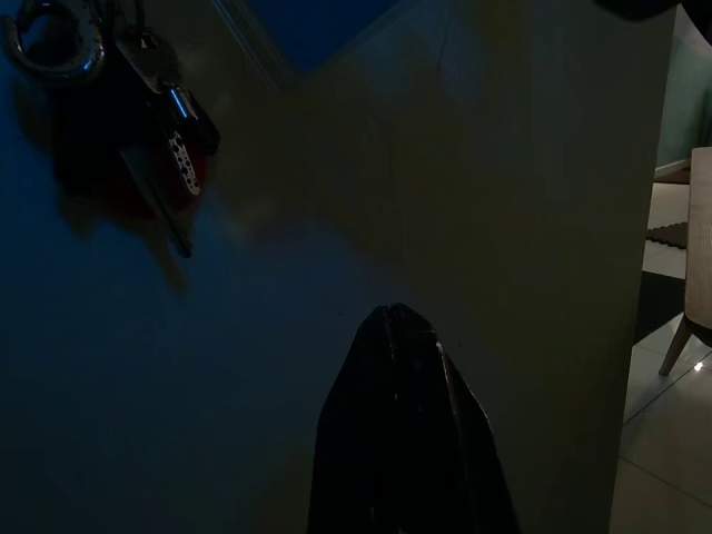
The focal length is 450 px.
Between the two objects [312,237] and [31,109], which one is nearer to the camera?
[31,109]

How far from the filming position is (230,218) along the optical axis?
17.4 centimetres

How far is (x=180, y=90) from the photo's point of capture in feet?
0.451

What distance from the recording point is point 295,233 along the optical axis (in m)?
0.193

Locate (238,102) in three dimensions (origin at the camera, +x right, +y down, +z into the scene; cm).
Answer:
(-4.4, -6.3, 16.8)

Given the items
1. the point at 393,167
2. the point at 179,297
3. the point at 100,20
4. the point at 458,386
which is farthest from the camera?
the point at 393,167

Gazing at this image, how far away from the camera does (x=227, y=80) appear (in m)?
0.164

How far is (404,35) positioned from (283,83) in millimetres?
71

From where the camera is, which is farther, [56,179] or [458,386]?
[56,179]

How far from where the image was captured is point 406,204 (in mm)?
228

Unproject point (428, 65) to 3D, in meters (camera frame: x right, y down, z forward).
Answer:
(0.037, -0.102, 0.221)

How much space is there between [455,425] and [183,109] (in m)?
0.120

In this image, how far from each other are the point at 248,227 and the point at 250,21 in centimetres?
7.8

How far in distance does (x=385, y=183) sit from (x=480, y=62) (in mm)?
91

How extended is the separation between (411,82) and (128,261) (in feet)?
0.497

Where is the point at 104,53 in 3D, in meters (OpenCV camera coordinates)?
(-0.069, -0.059, 0.121)

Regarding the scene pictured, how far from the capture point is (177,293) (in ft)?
0.546

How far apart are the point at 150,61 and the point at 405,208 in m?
0.133

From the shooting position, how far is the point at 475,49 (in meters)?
0.236

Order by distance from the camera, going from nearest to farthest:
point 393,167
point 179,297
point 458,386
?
point 458,386 < point 179,297 < point 393,167

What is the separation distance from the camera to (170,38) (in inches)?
5.88

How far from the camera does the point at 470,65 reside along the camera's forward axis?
0.236 m
